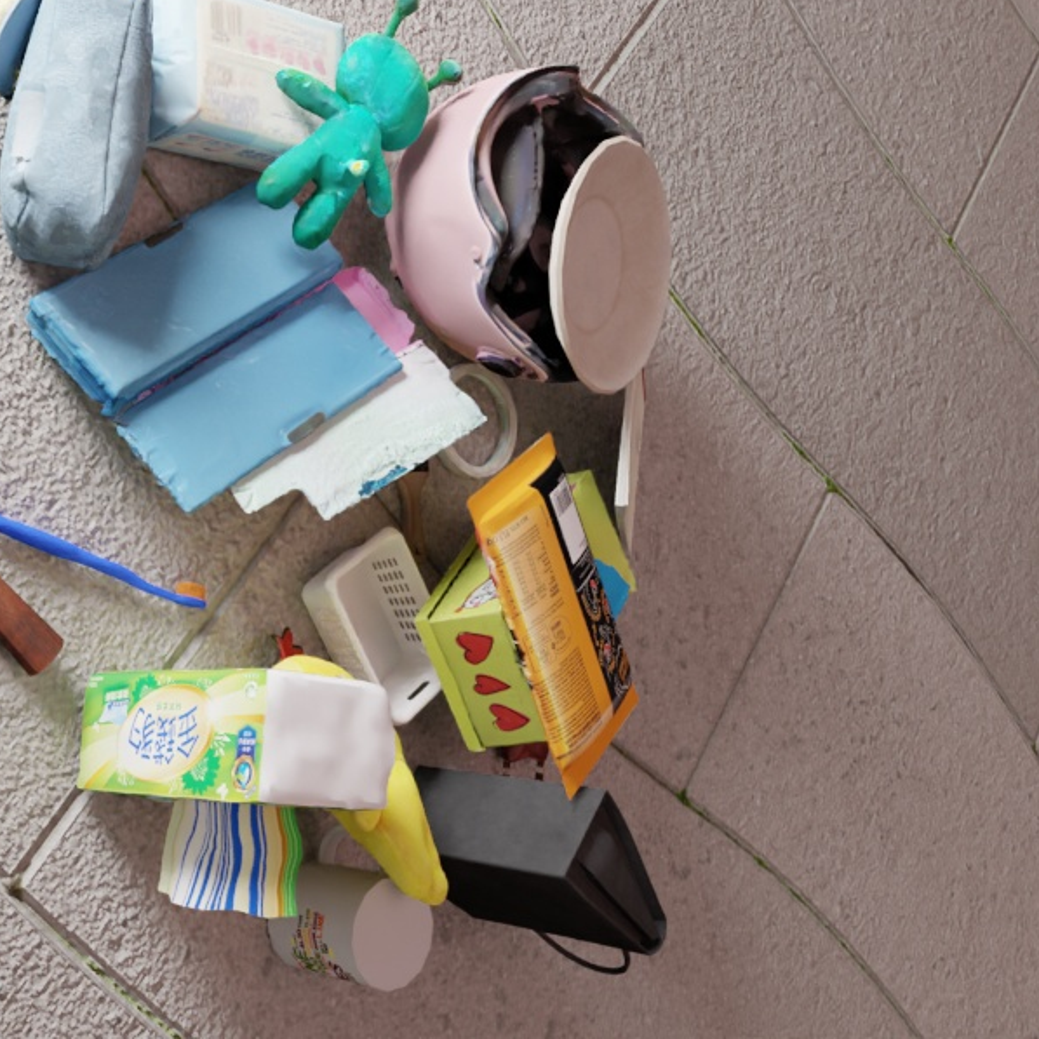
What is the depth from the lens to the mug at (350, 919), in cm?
110.8
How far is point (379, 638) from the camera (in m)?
1.148
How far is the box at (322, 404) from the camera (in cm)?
111.8
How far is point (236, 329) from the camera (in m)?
1.059
